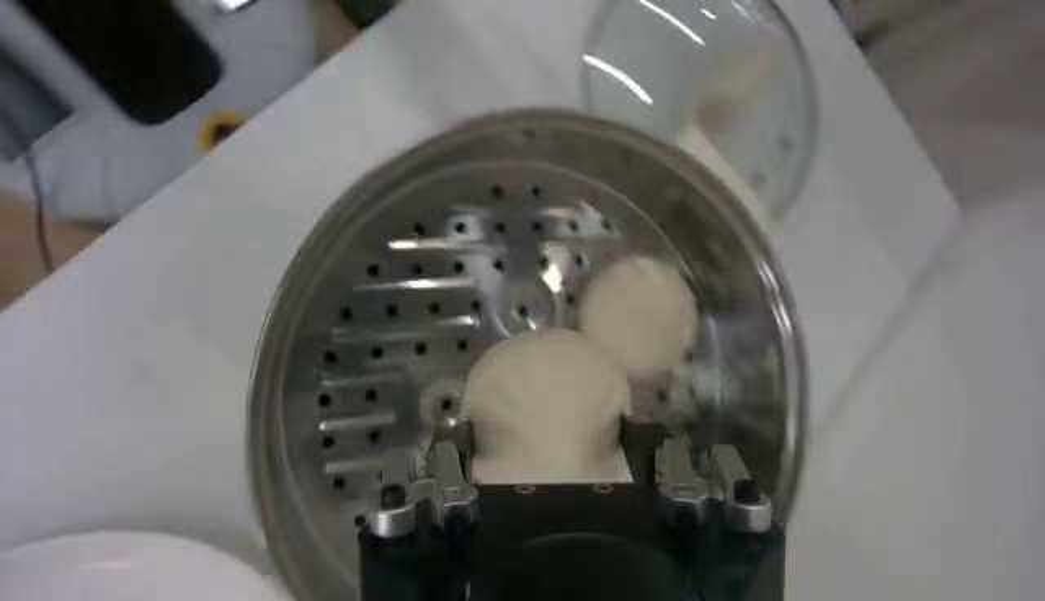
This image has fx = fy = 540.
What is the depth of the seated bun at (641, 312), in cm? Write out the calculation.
Real size ≈ 7.2 cm
Endpoints: (600, 271), (685, 356)
Size in the image = √((685 − 600)² + (356 − 271)²) = 120 px
Distance from the camera = focal length × real size / size in the image = 540 × 7.2 / 120 = 32.4 cm
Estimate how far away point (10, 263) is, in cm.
99.2
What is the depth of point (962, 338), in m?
0.587
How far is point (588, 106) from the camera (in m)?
0.519
